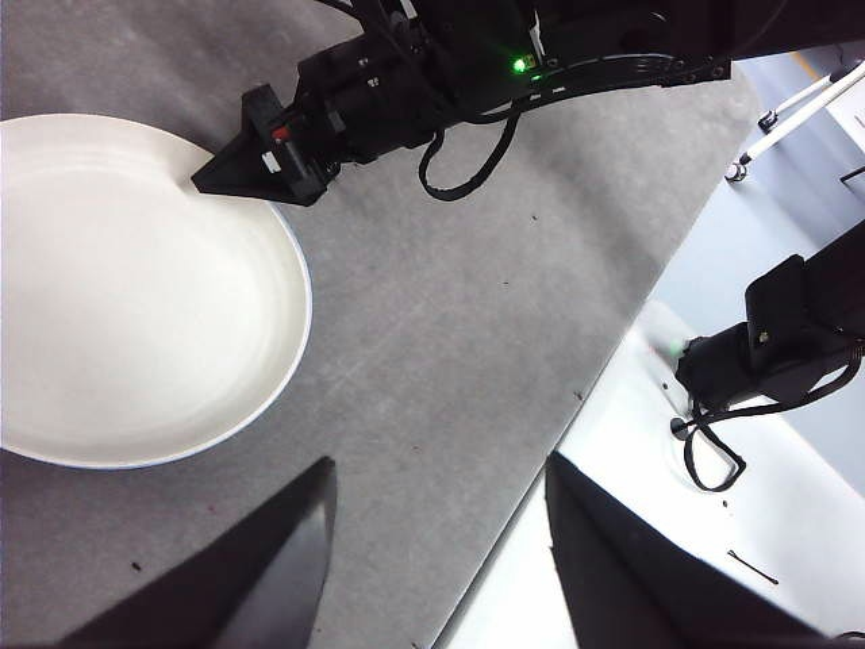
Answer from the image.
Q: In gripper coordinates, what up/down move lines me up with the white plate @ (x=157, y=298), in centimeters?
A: 3.5 down
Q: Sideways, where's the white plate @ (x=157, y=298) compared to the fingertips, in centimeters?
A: 15.9 to the left
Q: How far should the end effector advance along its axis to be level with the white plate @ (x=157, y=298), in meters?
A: 0.220
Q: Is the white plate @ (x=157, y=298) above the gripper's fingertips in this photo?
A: yes
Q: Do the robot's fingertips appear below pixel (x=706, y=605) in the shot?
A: no
